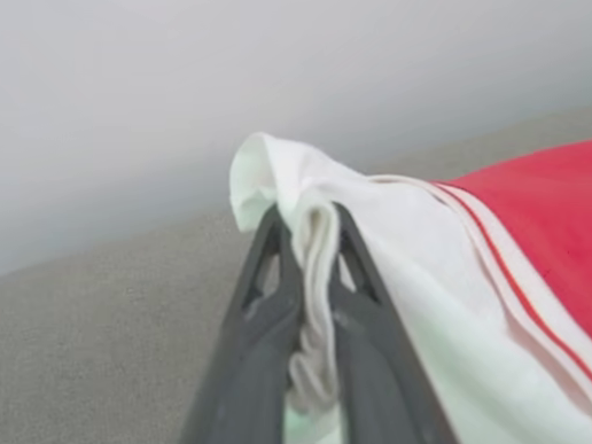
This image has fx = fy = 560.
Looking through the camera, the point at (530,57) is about 66cm away.
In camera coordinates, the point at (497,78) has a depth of 68cm.
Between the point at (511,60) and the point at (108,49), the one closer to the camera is the point at (108,49).
